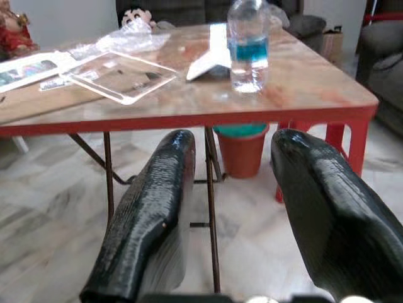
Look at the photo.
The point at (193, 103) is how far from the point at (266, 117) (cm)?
9.4 cm
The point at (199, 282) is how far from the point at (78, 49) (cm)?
78.6 cm
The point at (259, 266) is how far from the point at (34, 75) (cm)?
85.4 cm
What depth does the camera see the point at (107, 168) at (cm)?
89.9 cm
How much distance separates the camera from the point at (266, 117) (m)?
0.309 m
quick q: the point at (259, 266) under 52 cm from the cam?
No
